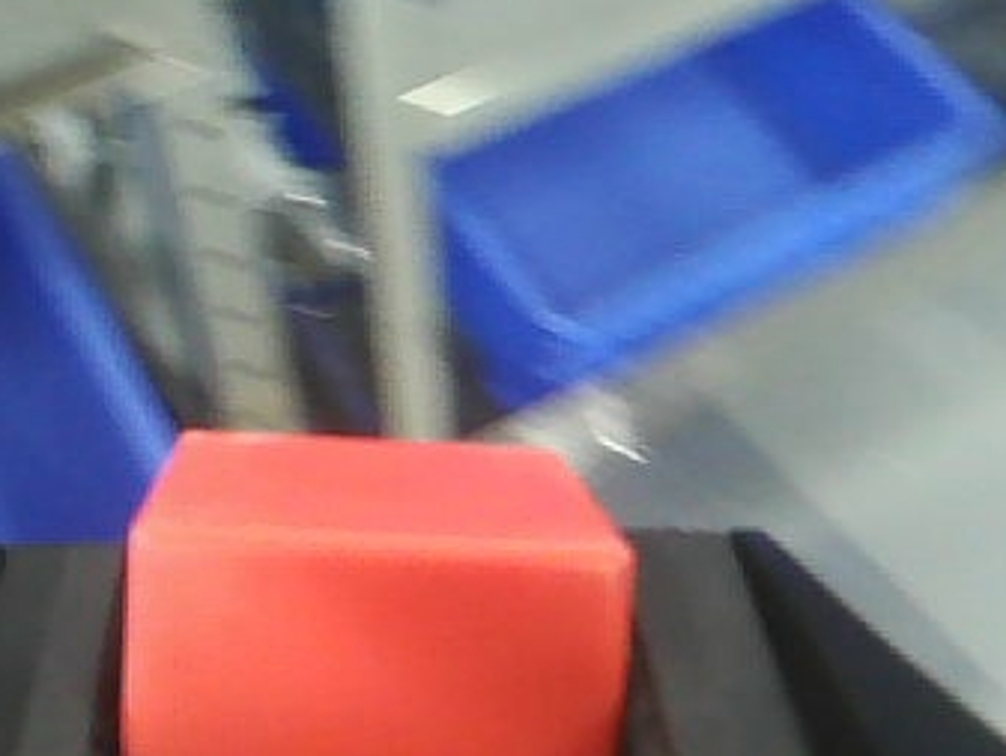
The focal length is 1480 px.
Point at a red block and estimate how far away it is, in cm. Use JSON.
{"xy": [380, 629], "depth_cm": 9.5}
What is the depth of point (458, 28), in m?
0.831
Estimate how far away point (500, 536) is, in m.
0.097
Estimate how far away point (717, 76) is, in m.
1.269
